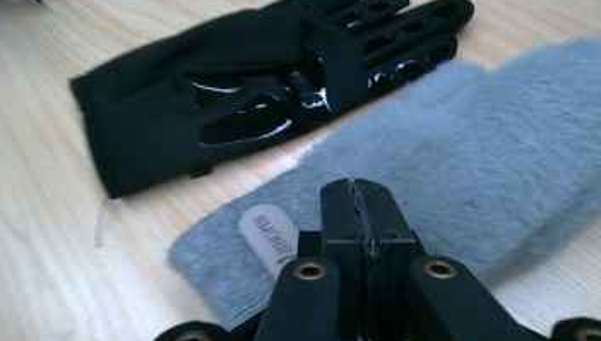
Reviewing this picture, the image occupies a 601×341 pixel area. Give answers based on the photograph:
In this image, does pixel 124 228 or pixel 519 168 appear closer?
pixel 519 168

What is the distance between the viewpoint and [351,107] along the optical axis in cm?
19.2

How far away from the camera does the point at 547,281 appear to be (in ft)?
0.47

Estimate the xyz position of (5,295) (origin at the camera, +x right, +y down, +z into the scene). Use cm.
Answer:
(-12.3, 5.3, 16.0)

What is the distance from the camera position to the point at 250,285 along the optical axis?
11.1cm

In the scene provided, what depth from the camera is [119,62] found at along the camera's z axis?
0.21 meters

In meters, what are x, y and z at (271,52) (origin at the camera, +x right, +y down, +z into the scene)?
(-0.015, -0.063, 0.203)

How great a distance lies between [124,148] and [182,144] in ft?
0.09

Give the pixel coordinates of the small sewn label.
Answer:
(267, 235)

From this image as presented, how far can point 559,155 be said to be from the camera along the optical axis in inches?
5.65

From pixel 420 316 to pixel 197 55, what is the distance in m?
0.18

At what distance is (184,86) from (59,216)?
0.09 metres

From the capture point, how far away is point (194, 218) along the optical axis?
0.17m

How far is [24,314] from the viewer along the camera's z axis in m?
0.15

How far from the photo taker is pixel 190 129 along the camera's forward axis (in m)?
0.18

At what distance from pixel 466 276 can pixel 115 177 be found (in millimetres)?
154

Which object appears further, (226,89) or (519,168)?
(226,89)

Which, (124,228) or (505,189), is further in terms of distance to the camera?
(124,228)
